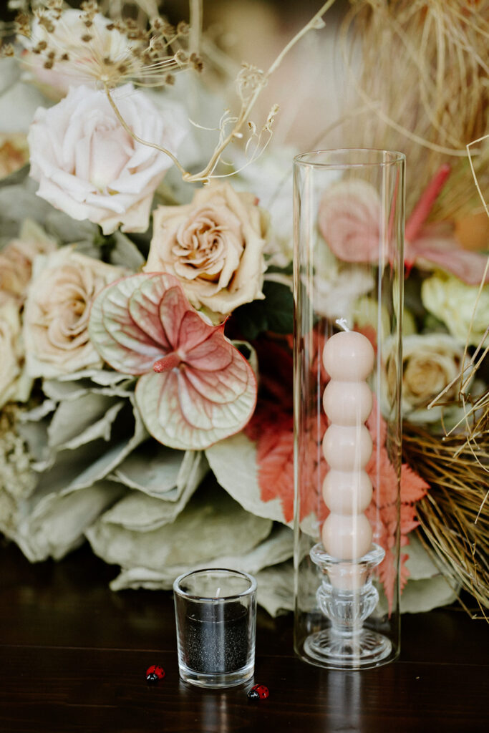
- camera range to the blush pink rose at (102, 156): 76.4 cm.
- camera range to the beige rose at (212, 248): 76.0 cm.
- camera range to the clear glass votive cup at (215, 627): 66.0 cm.
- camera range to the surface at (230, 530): 78.0 cm.
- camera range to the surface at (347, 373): 67.7 cm.
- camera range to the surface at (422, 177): 83.6 cm.
